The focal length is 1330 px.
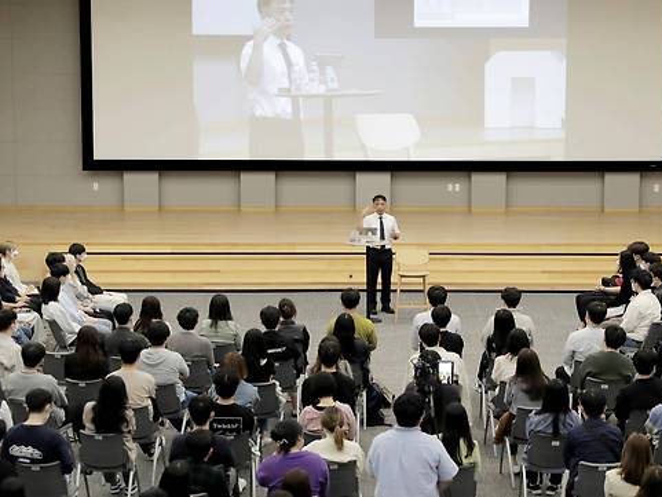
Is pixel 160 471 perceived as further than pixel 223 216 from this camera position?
No

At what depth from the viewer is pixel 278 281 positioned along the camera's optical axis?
1588 cm

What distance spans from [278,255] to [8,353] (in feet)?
22.8

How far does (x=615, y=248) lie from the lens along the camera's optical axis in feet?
53.5

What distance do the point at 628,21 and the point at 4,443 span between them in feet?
47.0

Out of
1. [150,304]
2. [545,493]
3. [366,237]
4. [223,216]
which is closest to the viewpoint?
[545,493]

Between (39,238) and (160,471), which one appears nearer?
(160,471)

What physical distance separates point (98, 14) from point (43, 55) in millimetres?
1144

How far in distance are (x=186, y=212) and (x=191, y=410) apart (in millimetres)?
12859

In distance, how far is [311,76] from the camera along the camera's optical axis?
64.2 feet

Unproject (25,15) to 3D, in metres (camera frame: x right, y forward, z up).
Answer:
(-4.57, 20.02, 3.48)

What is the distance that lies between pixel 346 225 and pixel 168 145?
3329 mm

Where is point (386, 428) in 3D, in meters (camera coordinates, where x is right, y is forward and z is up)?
(0.42, 10.05, -1.37)

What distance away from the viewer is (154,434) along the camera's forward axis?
859 centimetres

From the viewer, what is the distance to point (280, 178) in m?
20.0

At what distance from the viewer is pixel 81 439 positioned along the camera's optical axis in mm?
7929

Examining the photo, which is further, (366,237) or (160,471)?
(366,237)

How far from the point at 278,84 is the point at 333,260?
4389 millimetres

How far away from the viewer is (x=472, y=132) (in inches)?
776

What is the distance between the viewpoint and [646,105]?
19541 millimetres

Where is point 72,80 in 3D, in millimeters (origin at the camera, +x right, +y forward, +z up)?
(-3881, 20064, 2520)

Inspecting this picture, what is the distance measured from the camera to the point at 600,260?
52.9 ft

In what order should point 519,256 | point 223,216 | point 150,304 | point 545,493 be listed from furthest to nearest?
point 223,216, point 519,256, point 150,304, point 545,493
